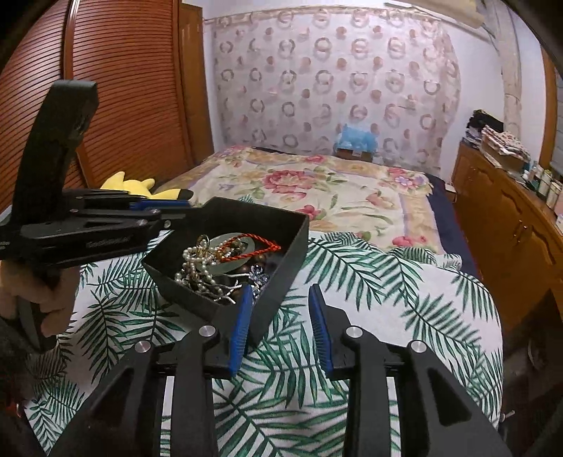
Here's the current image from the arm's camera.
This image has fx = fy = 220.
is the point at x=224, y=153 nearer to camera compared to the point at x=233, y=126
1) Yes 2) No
1
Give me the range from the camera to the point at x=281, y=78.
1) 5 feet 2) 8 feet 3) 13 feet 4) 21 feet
1
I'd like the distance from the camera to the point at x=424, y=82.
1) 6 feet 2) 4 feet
2
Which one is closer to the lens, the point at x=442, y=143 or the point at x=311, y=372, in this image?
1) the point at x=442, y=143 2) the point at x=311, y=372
2
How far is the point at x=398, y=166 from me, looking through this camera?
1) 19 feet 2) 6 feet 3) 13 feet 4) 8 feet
2
